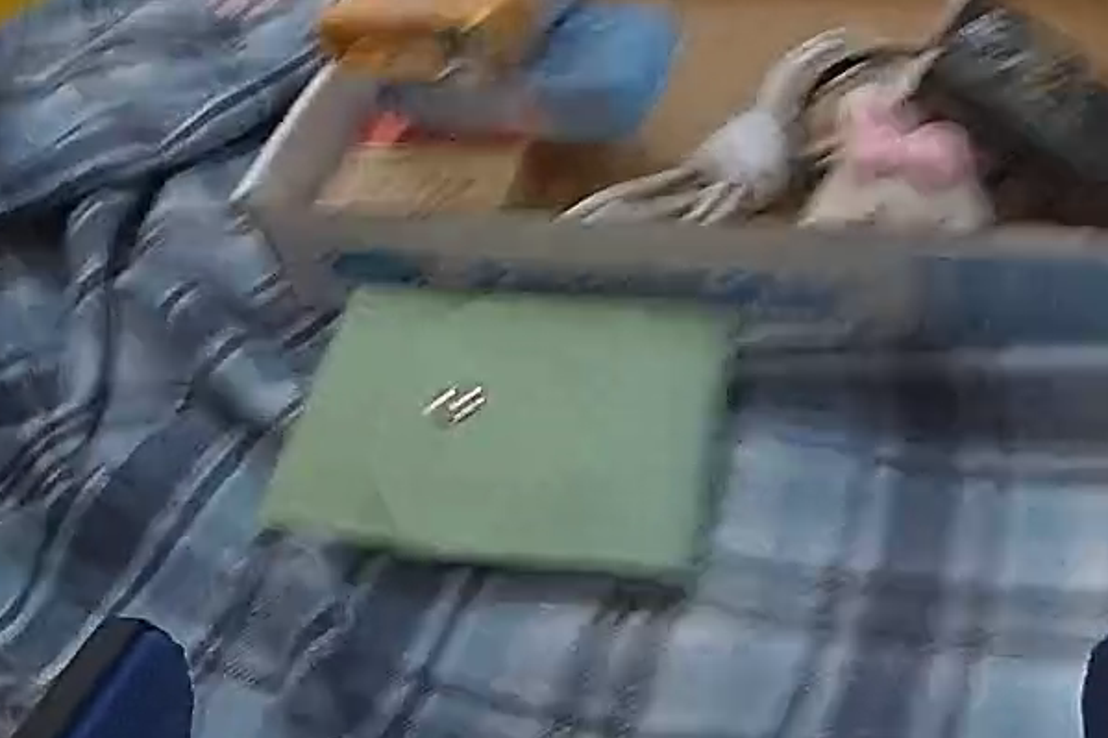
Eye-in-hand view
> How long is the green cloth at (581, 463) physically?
That's around 9.5 centimeters.
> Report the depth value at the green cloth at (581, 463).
Roughly 23.6 centimeters from the viewpoint.
